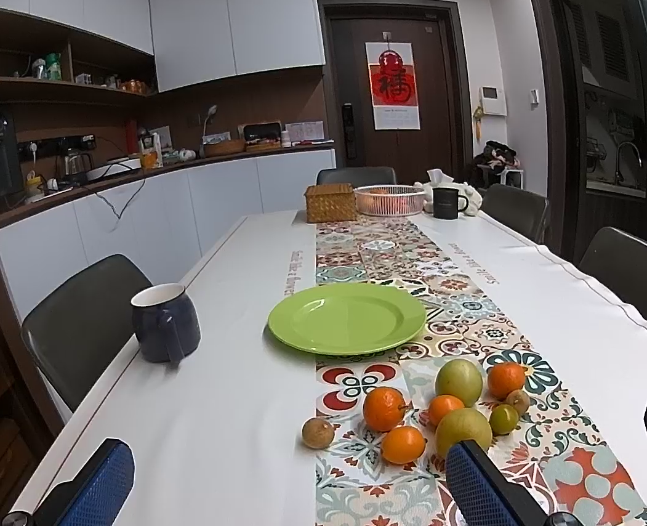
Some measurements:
Q: Please tell me the depth of the dark blue mug @ (165,323) as seen from the camera.
A: about 16.7 inches
Q: Estimate the camera's range to the empty green plate @ (346,318).
A: about 21.2 inches
Q: How far off is the dark blue mug @ (165,323) from the empty green plate @ (346,318)?
A: about 9.9 inches
Q: How far does the surface at (441,297) lie from the point of view of this shot?
A: about 23.6 inches
Q: Of the surface at (253,393) and the surface at (295,185), which has the smaller depth?
A: the surface at (253,393)
Q: The surface at (167,162) or the surface at (157,330), which one's closer?
A: the surface at (157,330)
